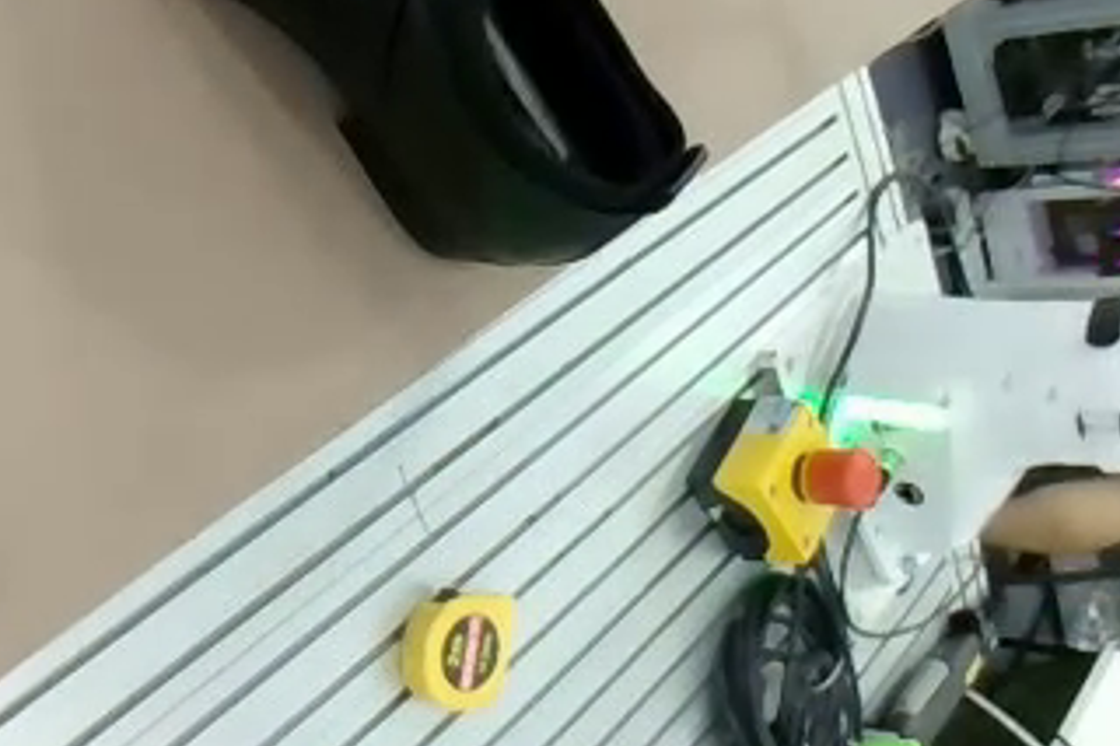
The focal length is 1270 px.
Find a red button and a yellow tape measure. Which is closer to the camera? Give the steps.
Red button: pixel (859, 481), depth ≈ 73.6 cm
Yellow tape measure: pixel (460, 642), depth ≈ 63.7 cm
Compare the depths: 63.7 < 73.6
Answer: yellow tape measure
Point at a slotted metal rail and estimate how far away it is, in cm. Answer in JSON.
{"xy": [547, 537], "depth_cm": 70.2}
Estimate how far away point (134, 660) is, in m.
0.531
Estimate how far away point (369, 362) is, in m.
0.433
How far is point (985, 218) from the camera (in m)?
2.788
